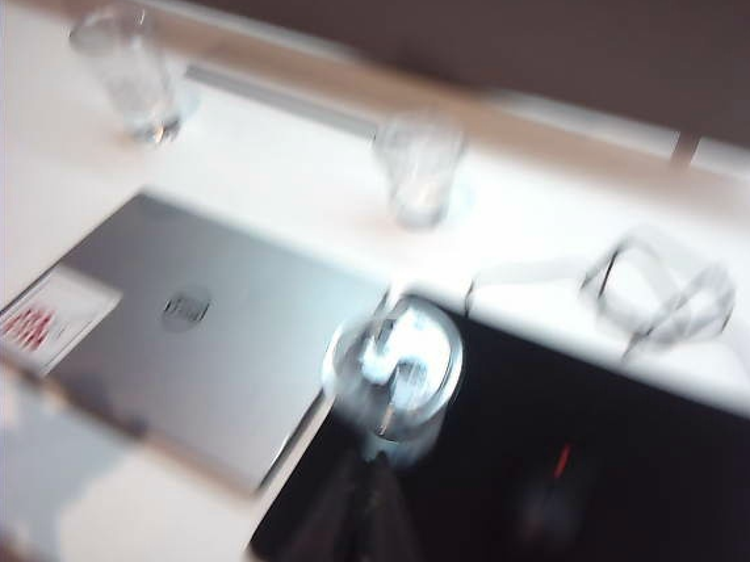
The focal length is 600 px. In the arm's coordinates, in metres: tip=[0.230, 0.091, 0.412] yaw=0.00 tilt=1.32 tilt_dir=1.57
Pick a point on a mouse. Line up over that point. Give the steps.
Mouse: at (553, 490)
Going straight down, the gripper lands: below the picture
Gap right in the picture ≈ 0.106 m
Gap up in the picture ≈ 0.142 m
Picture right, in the arm's axes = (cos(yaw), sin(yaw)) = (cos(0.00), sin(0.00)) = (1.000, 0.000)
Picture up, in the arm's axes = (-sin(yaw), cos(yaw)) = (0.000, 1.000)
Move = gap right * picture right + gap up * picture up = 0.106 * (1.000, 0.000) + 0.142 * (0.000, 1.000) = (0.106, 0.142) m
Target = tip + move = (0.230, 0.091) + (0.106, 0.142) = (0.336, 0.233) m
Distance to move = sqrt(0.106^2 + 0.142^2) = 0.177 m
Lined up already (within 0.02 m)? 0.177 >= 0.02, so no
